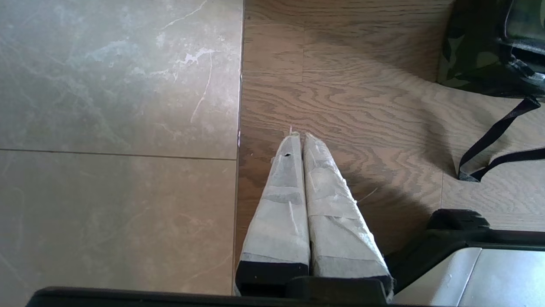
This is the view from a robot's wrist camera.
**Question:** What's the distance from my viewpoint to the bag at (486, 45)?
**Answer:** 0.46 m

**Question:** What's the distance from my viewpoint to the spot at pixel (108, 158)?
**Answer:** 0.61 m

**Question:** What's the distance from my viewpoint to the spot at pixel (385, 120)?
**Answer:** 0.60 m

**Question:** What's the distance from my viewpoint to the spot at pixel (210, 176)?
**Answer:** 0.60 m

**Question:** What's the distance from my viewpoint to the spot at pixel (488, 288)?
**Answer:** 0.35 m

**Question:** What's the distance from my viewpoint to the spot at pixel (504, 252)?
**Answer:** 0.34 m

